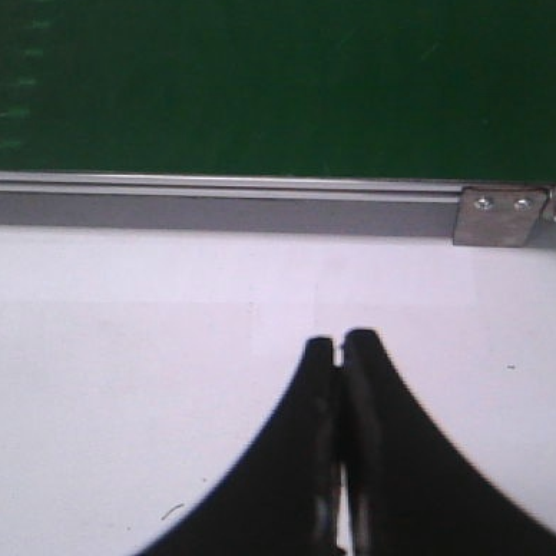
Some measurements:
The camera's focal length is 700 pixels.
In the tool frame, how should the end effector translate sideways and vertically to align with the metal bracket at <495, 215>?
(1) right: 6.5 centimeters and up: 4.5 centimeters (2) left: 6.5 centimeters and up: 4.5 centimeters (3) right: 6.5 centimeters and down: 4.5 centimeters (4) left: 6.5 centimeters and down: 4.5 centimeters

3

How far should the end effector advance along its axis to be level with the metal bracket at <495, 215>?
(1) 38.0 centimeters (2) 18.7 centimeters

2

